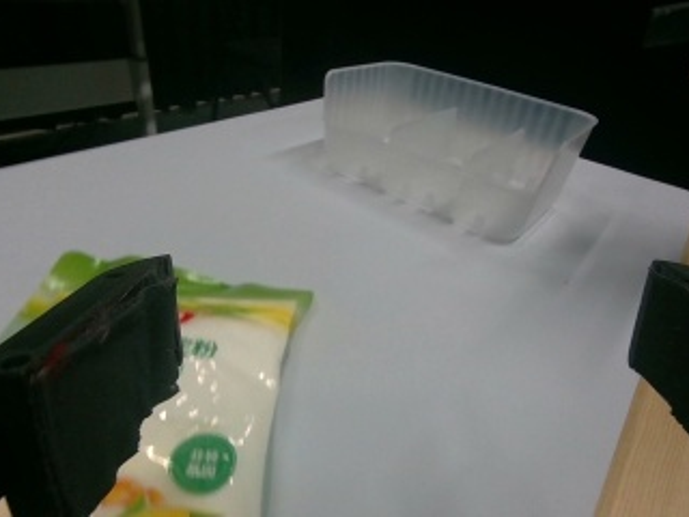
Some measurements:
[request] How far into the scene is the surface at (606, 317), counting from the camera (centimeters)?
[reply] 32.5
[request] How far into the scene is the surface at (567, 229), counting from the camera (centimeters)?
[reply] 43.4
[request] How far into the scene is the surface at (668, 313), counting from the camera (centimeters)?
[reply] 7.7
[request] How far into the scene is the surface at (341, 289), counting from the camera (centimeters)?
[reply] 32.4
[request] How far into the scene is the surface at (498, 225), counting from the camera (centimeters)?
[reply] 39.0
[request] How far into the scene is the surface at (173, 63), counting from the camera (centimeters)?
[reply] 238.6
